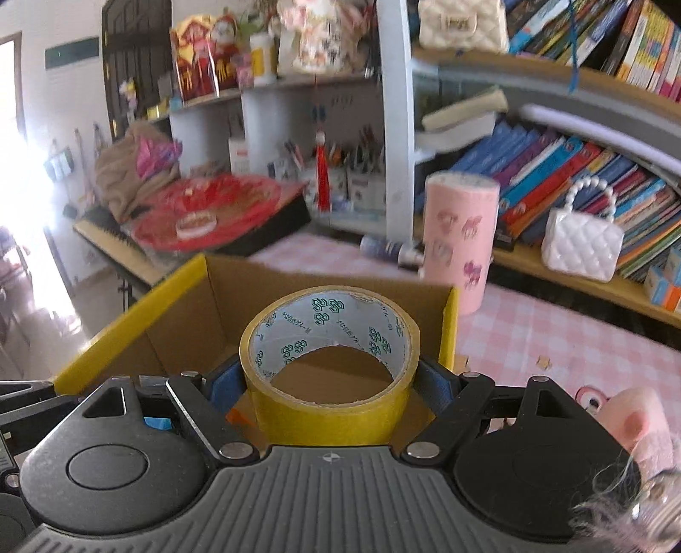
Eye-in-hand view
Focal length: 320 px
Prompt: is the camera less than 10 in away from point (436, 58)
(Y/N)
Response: N.

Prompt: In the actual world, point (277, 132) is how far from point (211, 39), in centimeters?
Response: Approximately 31.2 cm.

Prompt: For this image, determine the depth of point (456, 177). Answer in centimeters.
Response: Approximately 32.6 cm.

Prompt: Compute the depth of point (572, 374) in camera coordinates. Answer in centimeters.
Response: Approximately 26.3 cm.

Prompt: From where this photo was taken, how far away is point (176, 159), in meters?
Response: Approximately 0.883 m.

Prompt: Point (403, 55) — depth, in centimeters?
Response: Approximately 34.3 cm.

